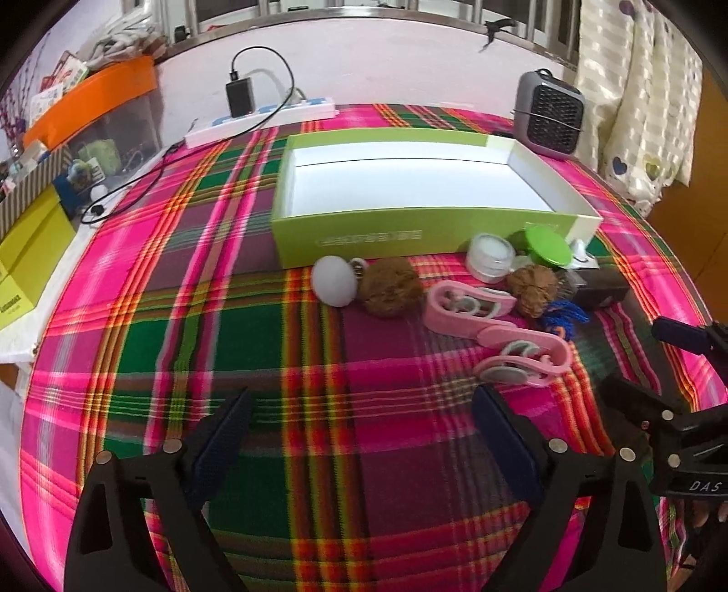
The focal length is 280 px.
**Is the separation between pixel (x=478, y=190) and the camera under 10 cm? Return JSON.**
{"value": false}

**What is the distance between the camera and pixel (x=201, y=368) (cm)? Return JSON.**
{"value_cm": 12.3}

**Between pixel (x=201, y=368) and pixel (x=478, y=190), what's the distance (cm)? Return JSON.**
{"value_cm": 25.1}

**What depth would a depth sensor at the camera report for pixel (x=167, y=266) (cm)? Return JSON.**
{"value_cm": 16.8}

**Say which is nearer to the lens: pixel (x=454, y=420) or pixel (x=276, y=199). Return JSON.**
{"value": "pixel (x=454, y=420)"}

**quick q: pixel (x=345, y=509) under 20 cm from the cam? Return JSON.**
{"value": true}

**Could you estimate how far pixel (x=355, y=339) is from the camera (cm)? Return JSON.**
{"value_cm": 13.4}

